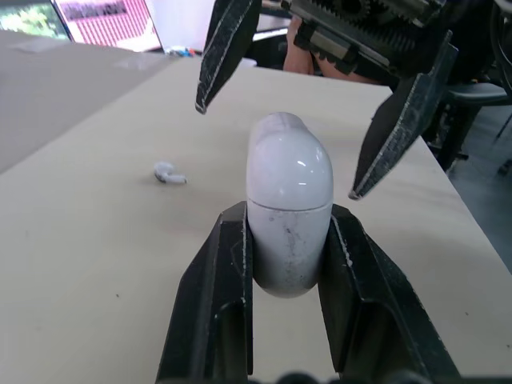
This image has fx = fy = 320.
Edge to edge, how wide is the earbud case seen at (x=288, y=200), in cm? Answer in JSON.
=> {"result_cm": 1.9}
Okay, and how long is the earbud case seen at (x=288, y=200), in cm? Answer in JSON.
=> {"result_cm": 4.6}
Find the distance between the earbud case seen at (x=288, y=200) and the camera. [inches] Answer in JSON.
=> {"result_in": 2.6}
